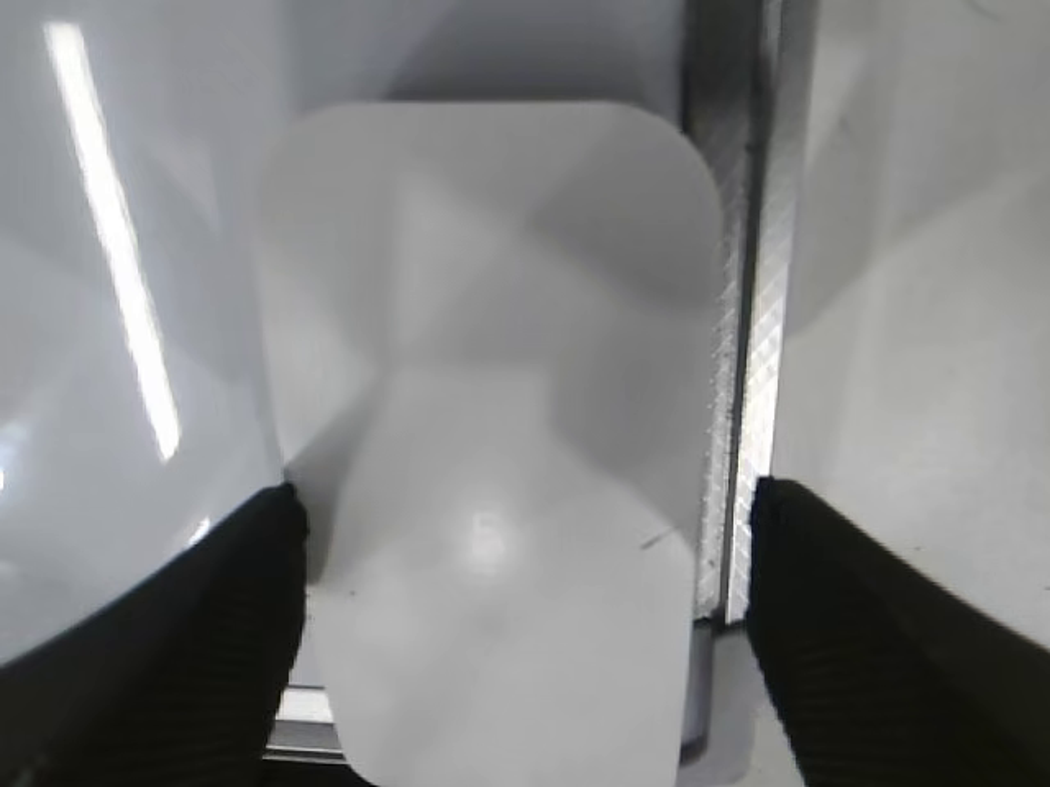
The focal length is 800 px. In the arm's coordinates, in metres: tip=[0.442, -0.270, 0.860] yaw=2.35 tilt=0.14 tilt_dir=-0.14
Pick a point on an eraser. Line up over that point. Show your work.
Eraser: pixel (493, 443)
Going straight down, the gripper lands at: (521, 532)
Error right in the image ≈ -0.004 m
Error up in the image ≈ 0.017 m
Image right, in the arm's axes = (cos(yaw), sin(yaw)) = (cos(2.35), sin(2.35)) = (-0.703, 0.711)
Image up, in the arm's axes = (-sin(yaw), cos(yaw)) = (-0.711, -0.703)
Move = error right × image right + error up × image up = -0.004 × (-0.703, 0.711) + 0.017 × (-0.711, -0.703) = (-0.009, -0.015) m
Target = tip + move = (0.442, -0.270) + (-0.009, -0.015) = (0.433, -0.285) m
Length of the move = √((-0.009)² + (-0.015)²) = 0.017 m
Lined up already (within 0.02 m)? 0.017 < 0.02, so yes
